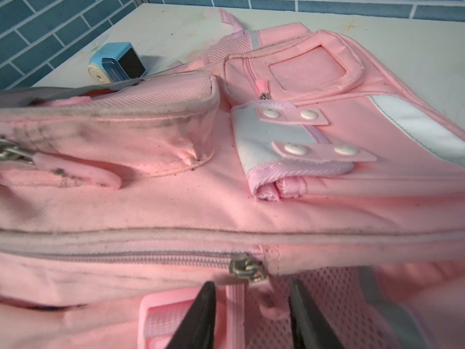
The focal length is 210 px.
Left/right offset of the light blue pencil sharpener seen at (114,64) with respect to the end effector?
Looks like 24.2 cm to the left.
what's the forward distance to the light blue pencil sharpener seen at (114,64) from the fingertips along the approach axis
About 35.5 cm along the axis.
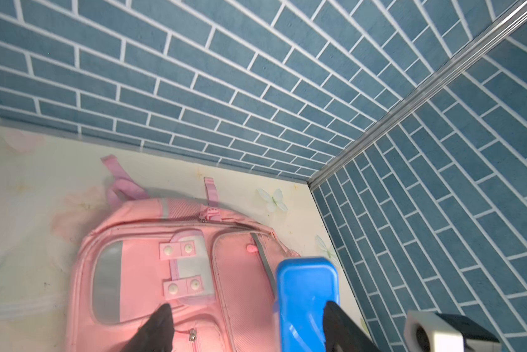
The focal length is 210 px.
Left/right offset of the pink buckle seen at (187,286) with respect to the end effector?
Looks like 9.4 cm to the left.
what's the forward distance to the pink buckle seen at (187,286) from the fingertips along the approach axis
About 16.0 cm along the axis.
